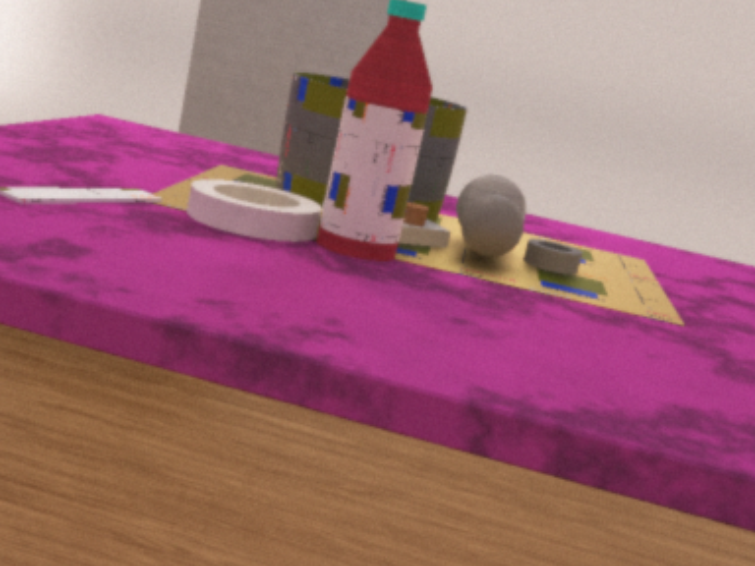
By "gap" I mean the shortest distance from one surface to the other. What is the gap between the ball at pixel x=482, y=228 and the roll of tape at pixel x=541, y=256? 1.2 cm
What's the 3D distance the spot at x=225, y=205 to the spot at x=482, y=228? 24.0 cm
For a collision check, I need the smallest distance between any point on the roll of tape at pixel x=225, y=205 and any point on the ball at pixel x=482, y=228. 13.8 cm
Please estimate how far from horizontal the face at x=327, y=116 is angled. 90°
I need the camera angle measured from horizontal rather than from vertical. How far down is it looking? 13°
